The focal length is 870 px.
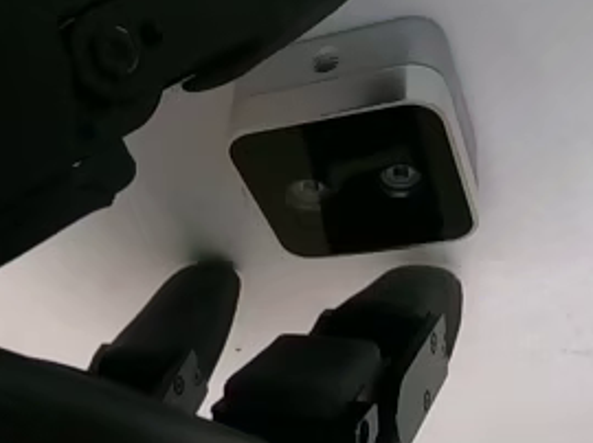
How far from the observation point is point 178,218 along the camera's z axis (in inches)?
8.81

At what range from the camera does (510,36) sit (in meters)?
0.169

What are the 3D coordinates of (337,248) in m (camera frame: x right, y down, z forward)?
(0.008, 0.006, 0.186)

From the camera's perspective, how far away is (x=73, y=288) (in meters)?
0.255

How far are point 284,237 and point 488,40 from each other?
0.187 ft

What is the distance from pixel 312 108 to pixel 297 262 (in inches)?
3.12

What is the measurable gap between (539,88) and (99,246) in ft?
0.406

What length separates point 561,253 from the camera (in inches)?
8.59

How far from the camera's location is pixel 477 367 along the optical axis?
0.871ft

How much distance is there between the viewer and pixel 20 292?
0.259 m

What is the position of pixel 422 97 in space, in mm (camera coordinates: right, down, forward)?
(22, -22, 154)

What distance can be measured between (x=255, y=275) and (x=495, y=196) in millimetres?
70

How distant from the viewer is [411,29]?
16.6 centimetres

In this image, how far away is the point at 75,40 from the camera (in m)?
0.088

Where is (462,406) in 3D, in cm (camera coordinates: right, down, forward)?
(5.3, 6.0, 28.5)

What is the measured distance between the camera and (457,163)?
6.55 inches

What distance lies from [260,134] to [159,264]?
0.287 ft
